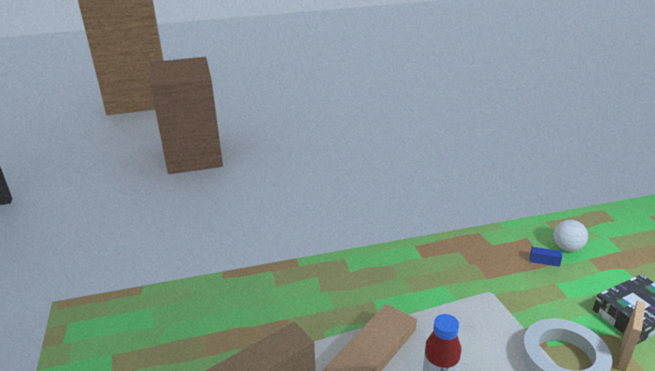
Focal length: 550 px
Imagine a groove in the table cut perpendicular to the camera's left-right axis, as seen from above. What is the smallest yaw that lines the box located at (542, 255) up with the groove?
73 deg.
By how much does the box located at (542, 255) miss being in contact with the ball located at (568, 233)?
1.7 cm.
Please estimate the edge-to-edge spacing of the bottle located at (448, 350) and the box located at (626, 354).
24.2 cm.
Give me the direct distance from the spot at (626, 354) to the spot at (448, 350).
28.0 cm.
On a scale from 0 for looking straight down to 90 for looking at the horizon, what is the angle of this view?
58 deg.
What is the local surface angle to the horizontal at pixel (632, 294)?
0 deg.
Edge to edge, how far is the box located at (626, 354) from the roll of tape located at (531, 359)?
1.5 cm.
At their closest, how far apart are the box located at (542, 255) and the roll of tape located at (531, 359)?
15.8 cm.
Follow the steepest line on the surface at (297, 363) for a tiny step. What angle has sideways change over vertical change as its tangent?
0 deg.
